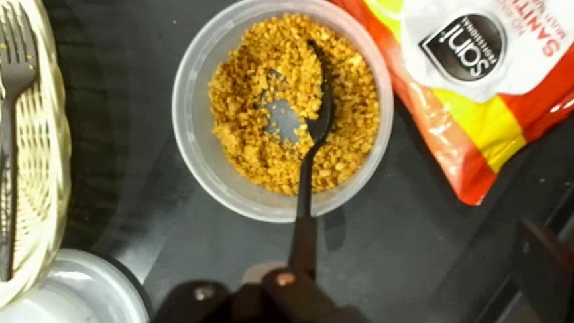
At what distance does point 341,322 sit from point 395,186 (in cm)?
20.0

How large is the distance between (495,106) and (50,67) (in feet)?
0.747

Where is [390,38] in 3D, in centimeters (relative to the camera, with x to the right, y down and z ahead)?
(5.1, -6.1, 24.1)

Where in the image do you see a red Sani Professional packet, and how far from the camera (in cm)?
(469, 46), 22.8 cm

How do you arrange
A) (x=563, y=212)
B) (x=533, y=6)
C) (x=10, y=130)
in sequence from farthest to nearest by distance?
(x=10, y=130) > (x=563, y=212) > (x=533, y=6)

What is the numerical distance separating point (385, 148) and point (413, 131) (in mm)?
19

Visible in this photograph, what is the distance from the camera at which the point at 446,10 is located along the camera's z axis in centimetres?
22.9

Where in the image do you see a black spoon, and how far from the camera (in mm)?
[323, 112], 278 mm

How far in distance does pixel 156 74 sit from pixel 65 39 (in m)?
0.064

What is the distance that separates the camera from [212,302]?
10.8 cm

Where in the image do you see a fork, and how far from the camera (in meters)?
(8, 153), 0.311 meters

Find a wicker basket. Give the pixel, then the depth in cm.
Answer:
[57, 218], 27.6 cm

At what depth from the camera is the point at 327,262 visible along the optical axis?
0.298 metres

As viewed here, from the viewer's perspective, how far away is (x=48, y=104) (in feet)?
0.885

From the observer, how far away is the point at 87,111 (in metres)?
0.330

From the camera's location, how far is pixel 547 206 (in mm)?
264

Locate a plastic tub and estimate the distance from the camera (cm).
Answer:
(191,136), 28.6 cm

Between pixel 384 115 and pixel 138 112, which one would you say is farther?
pixel 138 112

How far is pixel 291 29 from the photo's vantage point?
27.8cm

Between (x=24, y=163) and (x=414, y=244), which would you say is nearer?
(x=414, y=244)

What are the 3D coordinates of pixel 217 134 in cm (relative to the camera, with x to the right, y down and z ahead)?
(-4.1, -1.5, 29.6)

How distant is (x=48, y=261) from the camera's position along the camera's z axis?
0.285 meters
